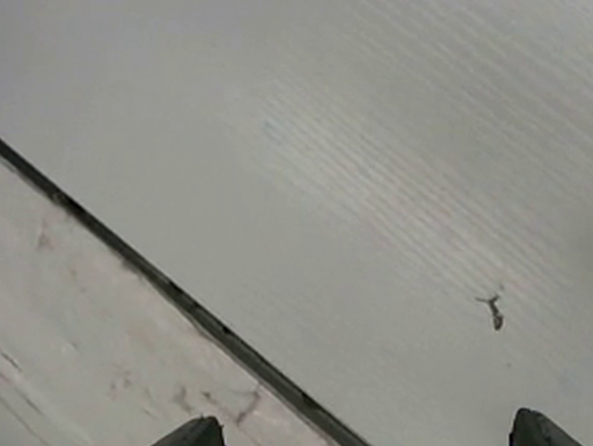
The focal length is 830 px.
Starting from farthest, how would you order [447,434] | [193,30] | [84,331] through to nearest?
[84,331]
[193,30]
[447,434]

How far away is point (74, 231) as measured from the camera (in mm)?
358

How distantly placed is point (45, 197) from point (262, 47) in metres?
0.121

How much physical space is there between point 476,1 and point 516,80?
28 mm

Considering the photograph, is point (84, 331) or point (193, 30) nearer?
point (193, 30)

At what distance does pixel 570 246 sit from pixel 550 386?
0.048 metres

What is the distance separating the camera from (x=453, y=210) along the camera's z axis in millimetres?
277

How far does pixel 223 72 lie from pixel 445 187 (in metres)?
0.095

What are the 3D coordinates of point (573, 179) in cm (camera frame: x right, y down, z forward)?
(8.7, -1.4, 25.7)

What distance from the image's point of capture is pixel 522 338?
26.9 cm

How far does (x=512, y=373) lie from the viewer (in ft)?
0.890

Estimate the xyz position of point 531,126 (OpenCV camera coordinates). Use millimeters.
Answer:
(75, -31, 262)

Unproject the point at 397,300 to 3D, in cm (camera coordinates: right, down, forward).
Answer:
(3.6, 2.7, 29.0)

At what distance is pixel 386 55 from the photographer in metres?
0.284

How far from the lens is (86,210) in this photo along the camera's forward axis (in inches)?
13.98

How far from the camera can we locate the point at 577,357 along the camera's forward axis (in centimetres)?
26.0

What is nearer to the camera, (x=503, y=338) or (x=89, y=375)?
(x=503, y=338)

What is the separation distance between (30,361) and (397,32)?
0.718ft

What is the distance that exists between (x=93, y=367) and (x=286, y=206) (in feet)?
0.390

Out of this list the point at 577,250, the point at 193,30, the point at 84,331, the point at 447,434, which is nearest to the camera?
the point at 577,250

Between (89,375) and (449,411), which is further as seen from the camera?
(89,375)

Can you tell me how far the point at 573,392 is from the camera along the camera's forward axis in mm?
261

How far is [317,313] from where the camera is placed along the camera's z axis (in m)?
0.306
